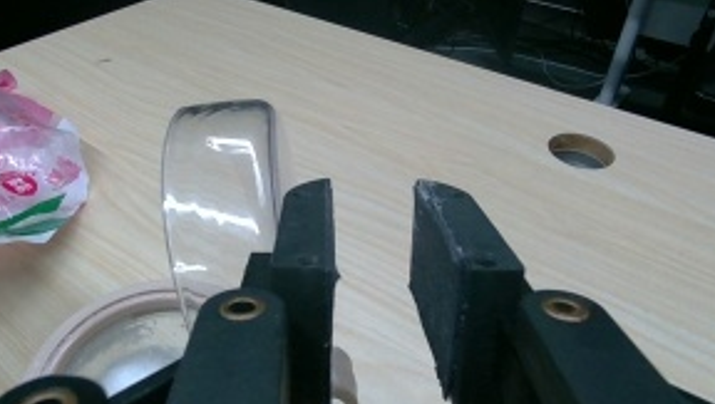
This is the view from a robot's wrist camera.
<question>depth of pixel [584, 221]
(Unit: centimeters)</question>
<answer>37.1 cm.</answer>
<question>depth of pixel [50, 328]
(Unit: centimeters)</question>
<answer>28.9 cm.</answer>
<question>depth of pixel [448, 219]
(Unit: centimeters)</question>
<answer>9.0 cm.</answer>
